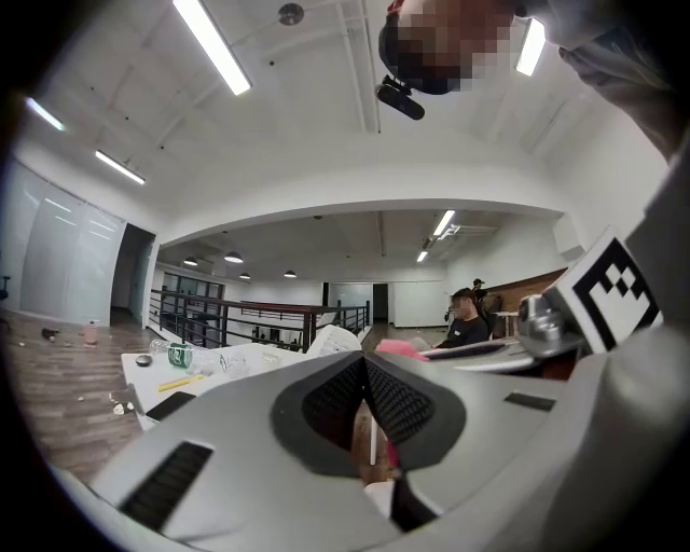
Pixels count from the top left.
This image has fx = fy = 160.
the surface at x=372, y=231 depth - 4.77 m
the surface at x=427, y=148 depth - 1.70 m
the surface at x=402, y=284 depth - 5.80 m
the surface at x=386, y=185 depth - 1.67 m
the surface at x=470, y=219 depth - 3.64 m
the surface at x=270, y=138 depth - 2.03 m
